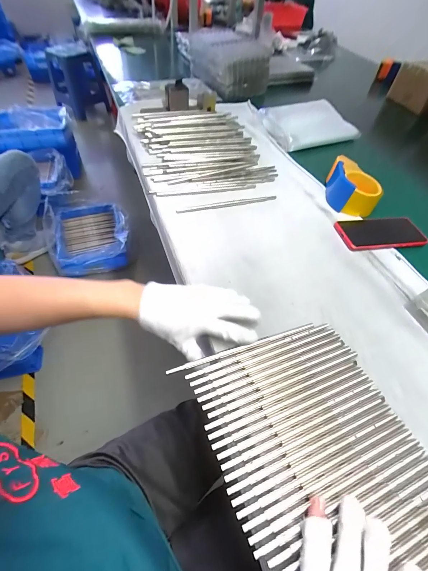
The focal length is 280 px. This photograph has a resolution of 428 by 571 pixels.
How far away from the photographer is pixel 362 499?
275 millimetres

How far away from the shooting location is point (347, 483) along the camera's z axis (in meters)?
0.28

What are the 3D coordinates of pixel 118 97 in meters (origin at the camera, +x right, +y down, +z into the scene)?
(-0.266, -0.523, 0.782)

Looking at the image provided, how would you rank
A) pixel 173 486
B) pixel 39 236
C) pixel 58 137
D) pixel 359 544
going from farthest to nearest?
pixel 58 137, pixel 39 236, pixel 173 486, pixel 359 544

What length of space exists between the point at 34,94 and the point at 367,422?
2752mm

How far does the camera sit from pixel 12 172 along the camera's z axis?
40.41 inches

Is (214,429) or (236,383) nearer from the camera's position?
(214,429)

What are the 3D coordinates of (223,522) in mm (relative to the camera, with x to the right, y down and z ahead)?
(13, 326, 386)

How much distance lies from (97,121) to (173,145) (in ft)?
6.09

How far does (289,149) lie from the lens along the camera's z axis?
69.5 centimetres

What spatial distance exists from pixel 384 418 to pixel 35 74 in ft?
9.14

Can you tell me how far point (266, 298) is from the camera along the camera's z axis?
436 millimetres

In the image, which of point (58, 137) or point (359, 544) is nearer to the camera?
point (359, 544)

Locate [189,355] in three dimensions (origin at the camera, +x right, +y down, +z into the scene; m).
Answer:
(-0.033, 0.094, 0.376)

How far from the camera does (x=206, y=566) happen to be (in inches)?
14.30

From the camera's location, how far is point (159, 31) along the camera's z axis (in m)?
1.25

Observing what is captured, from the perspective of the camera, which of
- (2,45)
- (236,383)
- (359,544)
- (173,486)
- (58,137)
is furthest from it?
(2,45)

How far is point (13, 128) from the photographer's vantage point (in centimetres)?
136.1

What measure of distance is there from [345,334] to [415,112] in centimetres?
88.0

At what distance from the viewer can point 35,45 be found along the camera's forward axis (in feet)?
6.70

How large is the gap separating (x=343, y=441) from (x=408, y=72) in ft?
3.54

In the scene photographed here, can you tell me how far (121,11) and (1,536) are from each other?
1908 mm

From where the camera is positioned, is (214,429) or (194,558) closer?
(214,429)
